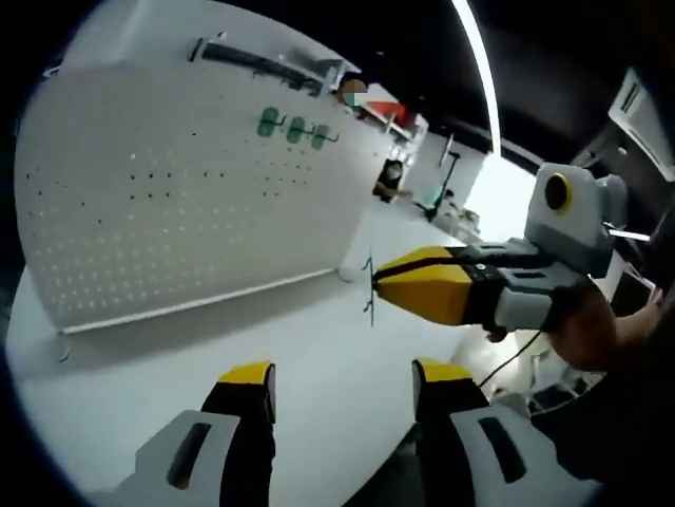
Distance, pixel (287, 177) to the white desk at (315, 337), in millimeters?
Estimated: 283 millimeters.

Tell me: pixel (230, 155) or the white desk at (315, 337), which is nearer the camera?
Pixel (230, 155), it seems.

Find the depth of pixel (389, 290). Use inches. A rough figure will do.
Looks like 4 inches.

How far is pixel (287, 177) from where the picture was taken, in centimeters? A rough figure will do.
Close to 35 centimeters.

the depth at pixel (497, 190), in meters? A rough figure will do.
4.15 meters or so.

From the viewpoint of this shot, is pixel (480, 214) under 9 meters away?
Yes.

